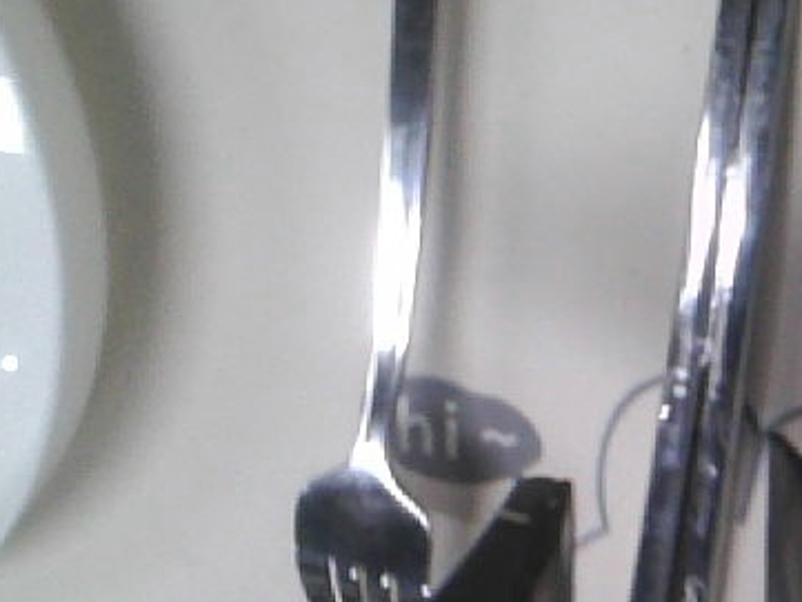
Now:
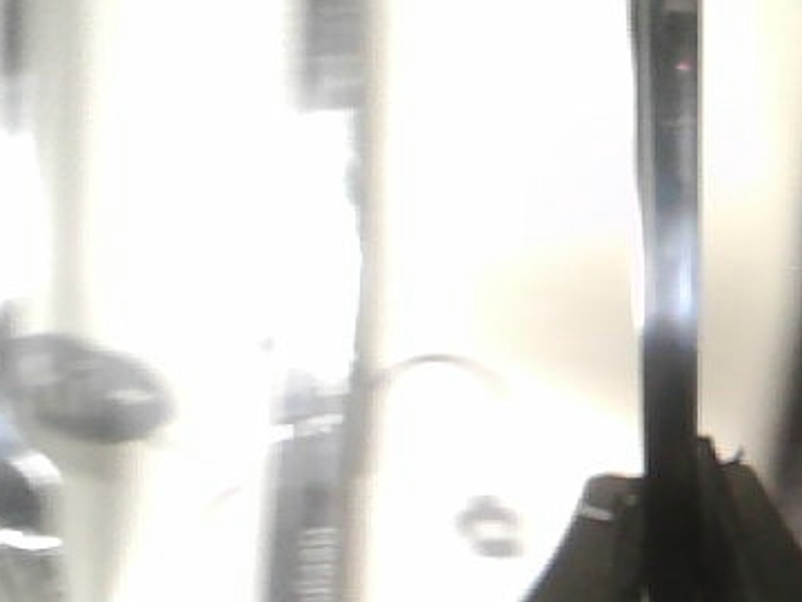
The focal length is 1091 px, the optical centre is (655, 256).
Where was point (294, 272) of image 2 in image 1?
[679, 319]
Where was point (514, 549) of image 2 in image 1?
out of view
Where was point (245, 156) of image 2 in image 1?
[629, 198]
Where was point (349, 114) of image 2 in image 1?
[746, 153]
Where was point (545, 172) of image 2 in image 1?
out of view
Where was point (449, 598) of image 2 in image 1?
out of view
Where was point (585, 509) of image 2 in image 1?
on the gripper
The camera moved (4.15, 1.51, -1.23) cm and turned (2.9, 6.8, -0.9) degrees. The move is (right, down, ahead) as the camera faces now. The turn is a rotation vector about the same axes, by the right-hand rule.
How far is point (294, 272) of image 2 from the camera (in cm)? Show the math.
Same point in image 1: (679, 319)
Lens distortion: small
With the camera's turn undone = (679, 319) rotated by (-2.9, -6.8, 0.9) degrees = (548, 374)
Parallax in x = 548 − 294 = 254 px
Pixels from centre = 548 − 655 = -107 px
Depth = (focal length × move right − pixels from centre × move ahead) ÷ parallax = (1091 × 4.15 − (-107) × (-1.23)) ÷ 254 = (4527.65 − 131.61) ÷ 254 = 4396.04 ÷ 254 = 17.3 cm
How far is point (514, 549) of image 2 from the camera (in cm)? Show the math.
Same point in image 1: out of view, so can't triangulate
Depth by eye ≈ 17.8 cm
